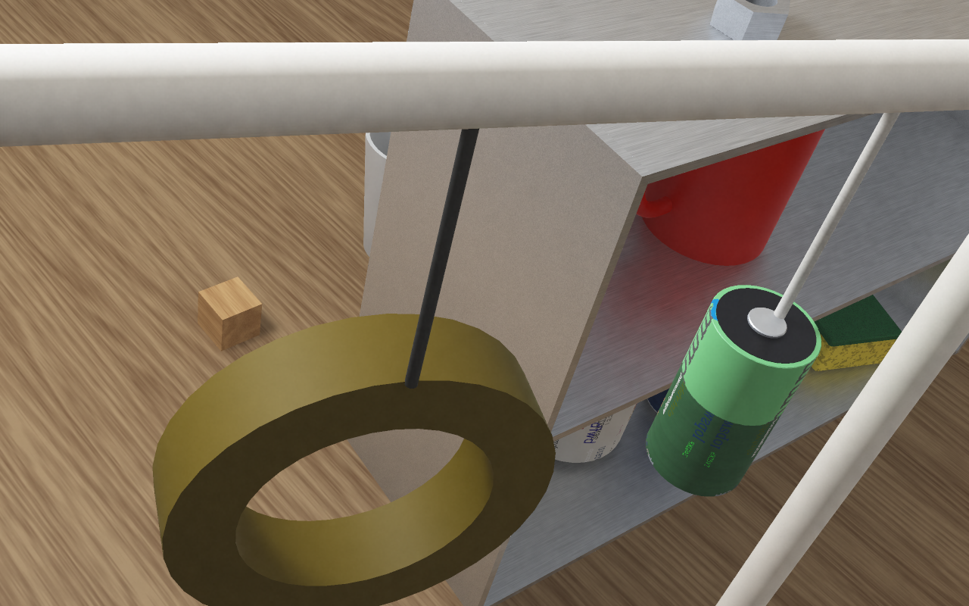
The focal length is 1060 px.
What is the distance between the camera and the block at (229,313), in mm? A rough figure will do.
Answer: 718 millimetres
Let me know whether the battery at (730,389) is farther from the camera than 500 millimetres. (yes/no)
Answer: No
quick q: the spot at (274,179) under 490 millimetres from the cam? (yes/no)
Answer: No
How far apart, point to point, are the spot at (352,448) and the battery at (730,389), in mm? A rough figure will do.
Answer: 434 millimetres
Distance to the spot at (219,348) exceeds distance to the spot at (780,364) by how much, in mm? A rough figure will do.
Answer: 444 millimetres
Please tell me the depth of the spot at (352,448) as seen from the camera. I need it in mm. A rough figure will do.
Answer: 696 millimetres
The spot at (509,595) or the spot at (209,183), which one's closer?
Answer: The spot at (509,595)
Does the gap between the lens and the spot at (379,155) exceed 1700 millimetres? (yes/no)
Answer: No
